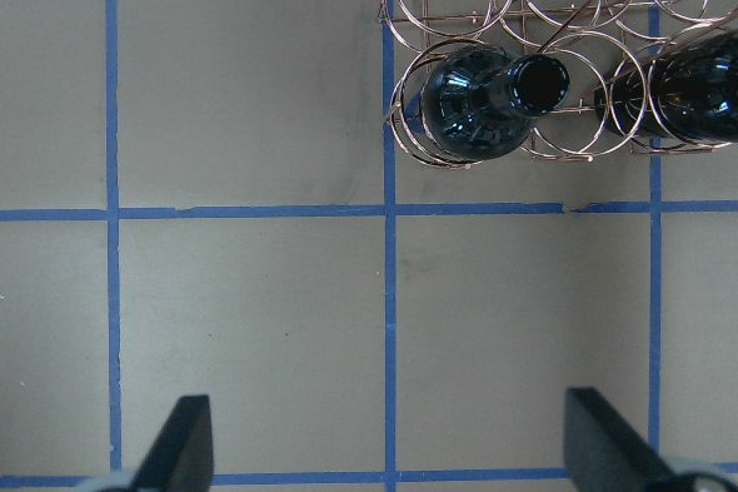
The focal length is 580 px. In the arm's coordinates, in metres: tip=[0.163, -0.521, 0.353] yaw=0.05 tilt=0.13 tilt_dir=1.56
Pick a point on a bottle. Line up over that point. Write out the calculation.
Bottle: pixel (483, 97)
Where the gripper would land: (353, 272)
Offset right in the image: about 0.068 m
Offset up in the image: about 0.115 m
Image right, in the arm's axes = (cos(yaw), sin(yaw)) = (cos(0.05), sin(0.05)) = (0.999, 0.050)
Image up, in the arm's axes = (-sin(yaw), cos(yaw)) = (-0.050, 0.999)
Move = offset right * image right + offset up * image up = 0.068 * (0.999, 0.050) + 0.115 * (-0.050, 0.999) = (0.062, 0.118) m
Target = tip + move = (0.163, -0.521) + (0.062, 0.118) = (0.225, -0.403) m
Distance to move = sqrt(0.062^2 + 0.118^2) = 0.133 m
Lined up already (within 0.02 m)? 0.133 >= 0.02, so no
